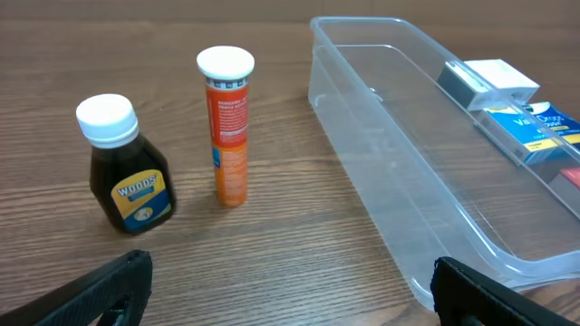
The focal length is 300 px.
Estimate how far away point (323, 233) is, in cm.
25.6
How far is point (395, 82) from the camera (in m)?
0.396
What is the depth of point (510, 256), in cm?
15.6
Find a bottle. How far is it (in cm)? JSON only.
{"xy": [131, 186], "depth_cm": 19.9}
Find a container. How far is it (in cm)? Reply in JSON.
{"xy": [387, 128], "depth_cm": 22.5}
